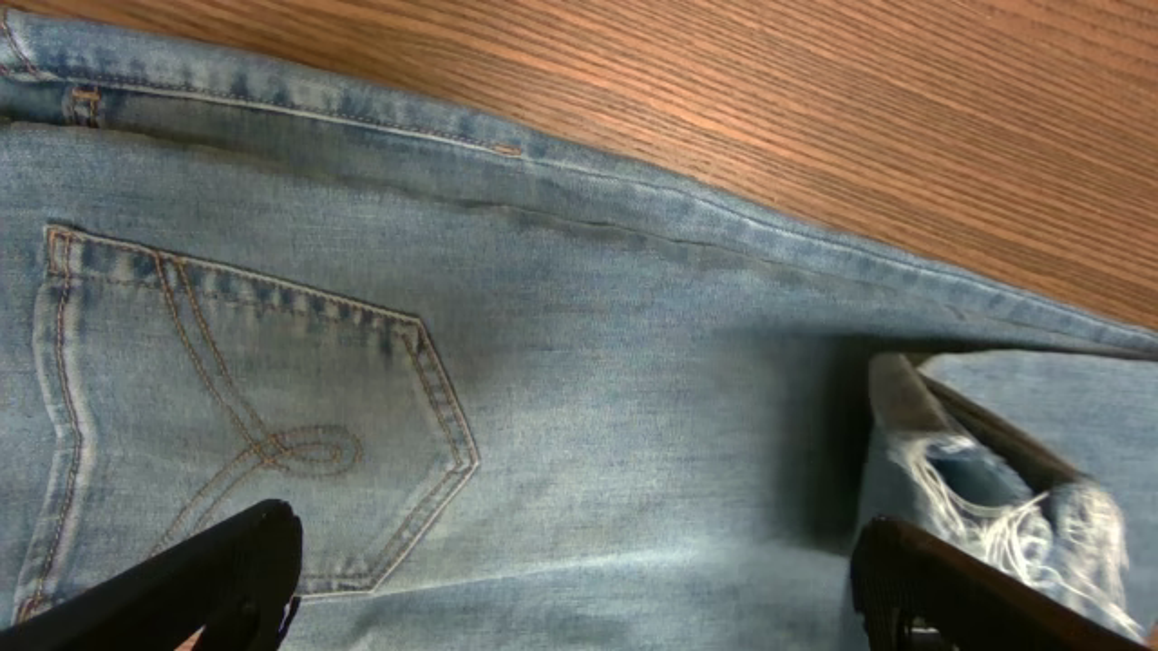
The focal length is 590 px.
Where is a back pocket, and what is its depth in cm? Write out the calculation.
Location: (254, 416)
Opposite edges: (51, 422), (477, 451)
Size in pixels = sqrt((477 - 51)**2 + (451 - 422)**2) = 427 px
Real size ~ 16.1 cm
Distance from the camera = focal length * real size / size in pixels = 590 * 16.1 / 427 = 22.2 cm
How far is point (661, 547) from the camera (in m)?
0.282
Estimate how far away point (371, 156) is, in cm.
21.9
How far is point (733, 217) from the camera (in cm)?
24.9
